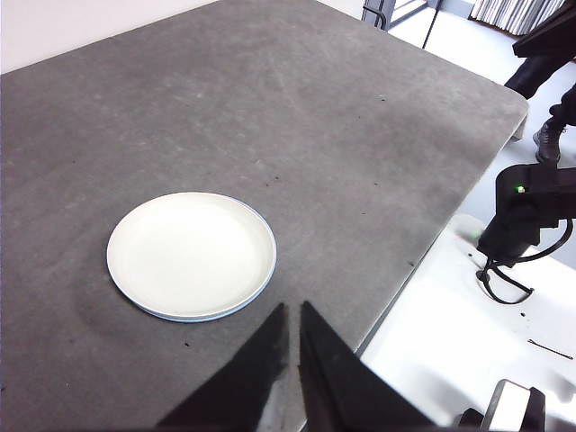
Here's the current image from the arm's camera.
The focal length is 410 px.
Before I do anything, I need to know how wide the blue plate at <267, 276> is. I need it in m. 0.21 m.
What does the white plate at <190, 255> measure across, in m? 0.21 m.
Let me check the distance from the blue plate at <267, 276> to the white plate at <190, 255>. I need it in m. 0.11 m.
